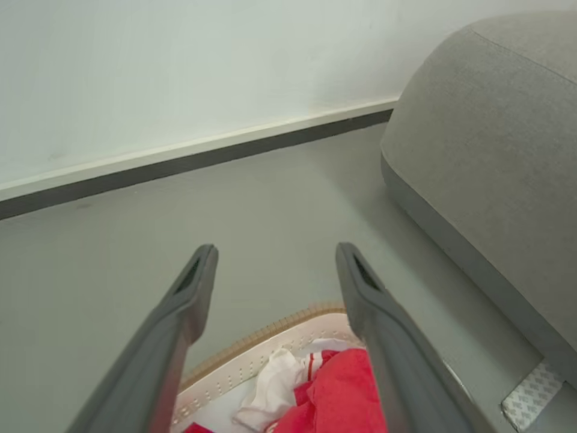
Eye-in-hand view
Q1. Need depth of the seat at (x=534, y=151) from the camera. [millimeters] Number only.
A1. 343

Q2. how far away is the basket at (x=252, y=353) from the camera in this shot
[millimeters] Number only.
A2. 289

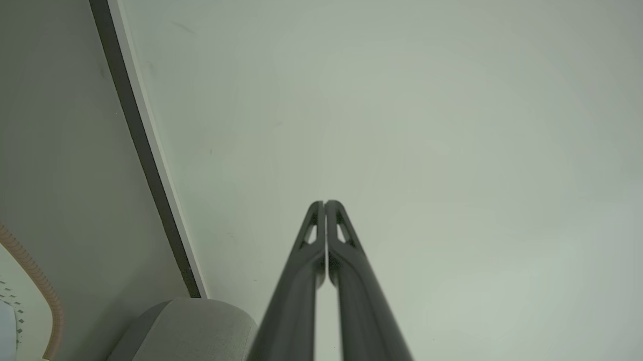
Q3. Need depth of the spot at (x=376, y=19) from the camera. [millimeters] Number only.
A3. 531

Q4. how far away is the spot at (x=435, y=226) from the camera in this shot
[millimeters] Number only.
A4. 762

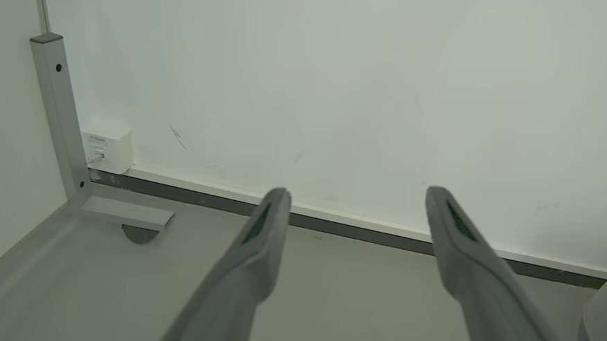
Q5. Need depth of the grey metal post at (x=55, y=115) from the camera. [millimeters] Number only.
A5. 583

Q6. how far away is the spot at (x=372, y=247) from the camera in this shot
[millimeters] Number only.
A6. 809

